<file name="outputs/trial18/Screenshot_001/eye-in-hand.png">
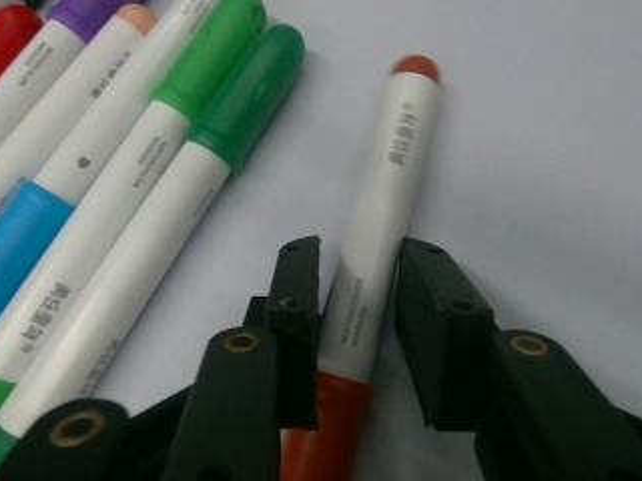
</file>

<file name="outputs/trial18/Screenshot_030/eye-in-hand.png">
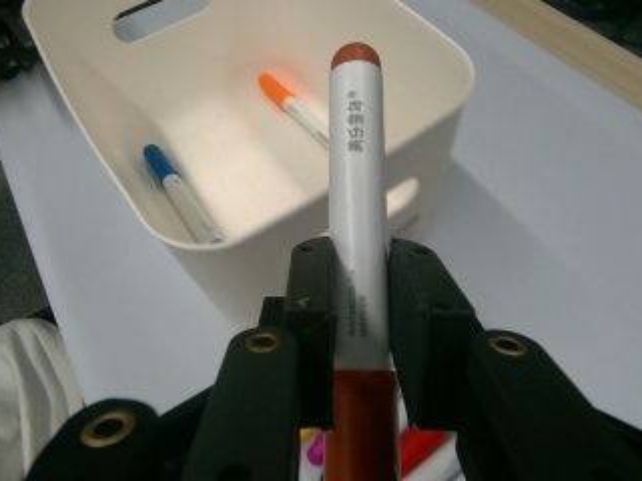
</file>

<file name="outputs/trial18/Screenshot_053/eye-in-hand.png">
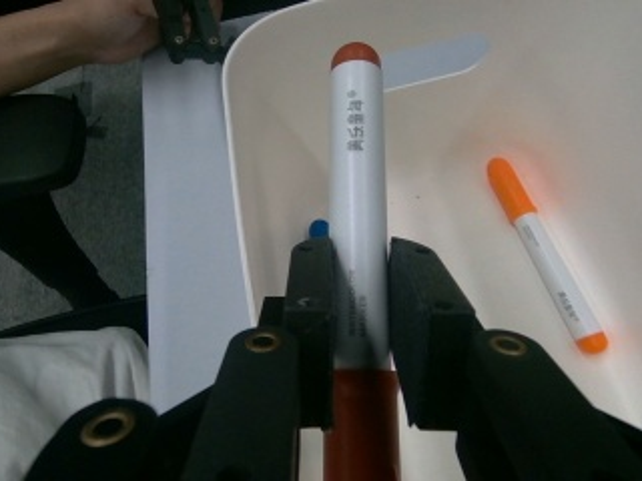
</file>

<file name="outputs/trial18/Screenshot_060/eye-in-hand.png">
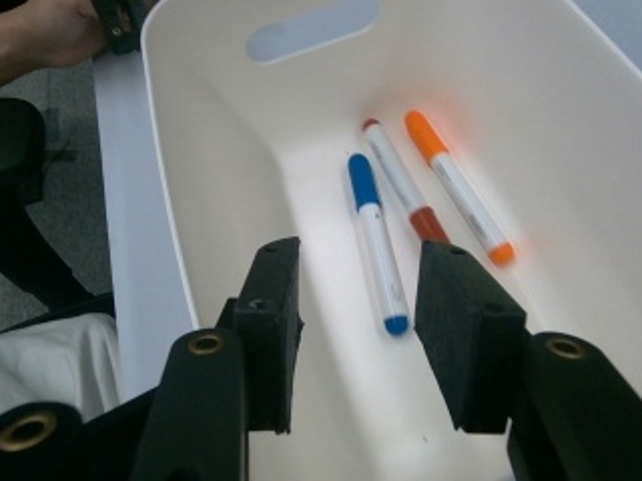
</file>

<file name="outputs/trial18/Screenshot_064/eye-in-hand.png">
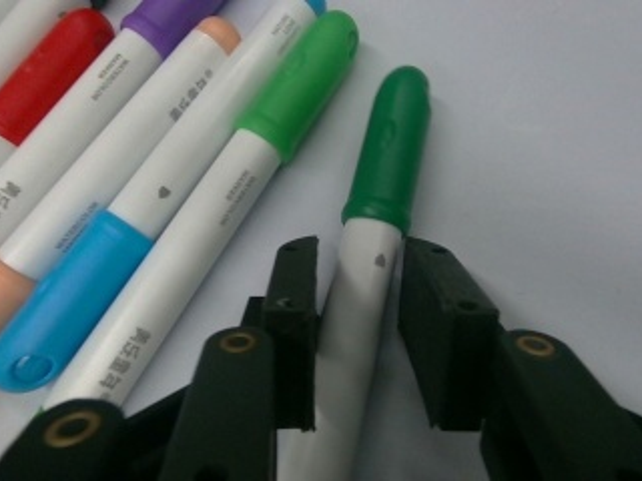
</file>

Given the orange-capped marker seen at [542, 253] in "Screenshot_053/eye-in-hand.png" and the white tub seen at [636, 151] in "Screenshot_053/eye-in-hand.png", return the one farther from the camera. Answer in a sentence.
When the orange-capped marker seen at [542, 253] in "Screenshot_053/eye-in-hand.png" and the white tub seen at [636, 151] in "Screenshot_053/eye-in-hand.png" are compared by camera distance, the farther is the orange-capped marker.
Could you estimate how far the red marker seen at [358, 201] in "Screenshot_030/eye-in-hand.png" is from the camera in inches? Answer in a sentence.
The red marker seen at [358, 201] in "Screenshot_030/eye-in-hand.png" sits 4.3 inches from the camera.
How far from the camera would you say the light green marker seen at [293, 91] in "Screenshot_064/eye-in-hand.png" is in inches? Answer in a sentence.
The camera's distance to the light green marker seen at [293, 91] in "Screenshot_064/eye-in-hand.png" comes out to 4.7 inches.
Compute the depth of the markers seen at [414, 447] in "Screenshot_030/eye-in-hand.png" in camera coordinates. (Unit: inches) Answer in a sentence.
Along the camera's viewing axis, the markers seen at [414, 447] in "Screenshot_030/eye-in-hand.png" is 10.0 inches out.
